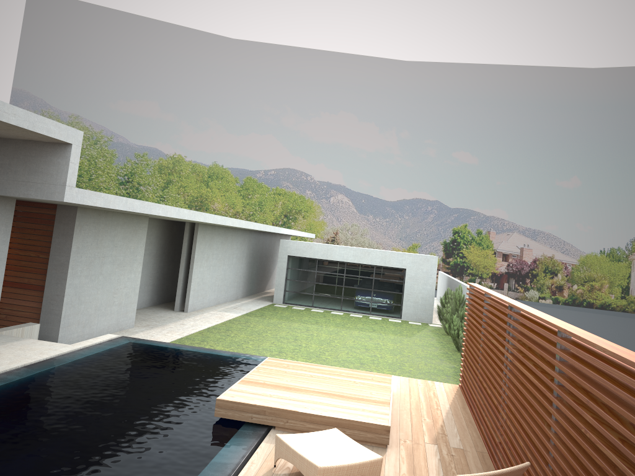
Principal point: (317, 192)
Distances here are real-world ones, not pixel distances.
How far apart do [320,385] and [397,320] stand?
15917mm

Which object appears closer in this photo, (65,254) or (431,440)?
(431,440)

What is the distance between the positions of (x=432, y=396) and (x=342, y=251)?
15233 mm

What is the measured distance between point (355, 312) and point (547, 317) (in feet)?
63.1

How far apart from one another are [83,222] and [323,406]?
7.59 metres

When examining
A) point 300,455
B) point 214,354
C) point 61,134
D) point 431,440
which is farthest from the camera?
point 214,354

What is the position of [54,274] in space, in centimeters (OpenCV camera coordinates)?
(-547, 171, 1141)

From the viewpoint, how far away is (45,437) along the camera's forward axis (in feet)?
17.4

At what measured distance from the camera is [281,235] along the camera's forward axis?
31055mm

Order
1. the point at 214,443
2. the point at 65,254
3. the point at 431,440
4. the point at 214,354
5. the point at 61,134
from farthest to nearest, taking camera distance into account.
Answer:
the point at 65,254, the point at 214,354, the point at 61,134, the point at 431,440, the point at 214,443

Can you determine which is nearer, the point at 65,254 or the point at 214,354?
the point at 214,354

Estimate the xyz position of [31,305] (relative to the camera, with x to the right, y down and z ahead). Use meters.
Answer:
(-6.11, 2.42, 11.70)

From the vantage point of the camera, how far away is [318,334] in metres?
16.8

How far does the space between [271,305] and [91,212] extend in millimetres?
12056

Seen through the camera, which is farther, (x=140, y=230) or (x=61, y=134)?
(x=140, y=230)

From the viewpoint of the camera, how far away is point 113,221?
13.0 m

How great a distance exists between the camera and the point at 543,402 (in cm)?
419

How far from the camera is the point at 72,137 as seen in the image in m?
8.63

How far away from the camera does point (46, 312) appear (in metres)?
11.4

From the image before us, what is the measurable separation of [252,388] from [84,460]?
2.33m

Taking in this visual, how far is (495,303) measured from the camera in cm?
659

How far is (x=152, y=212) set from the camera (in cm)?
1161

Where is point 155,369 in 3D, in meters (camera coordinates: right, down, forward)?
(-2.42, 2.66, 8.21)
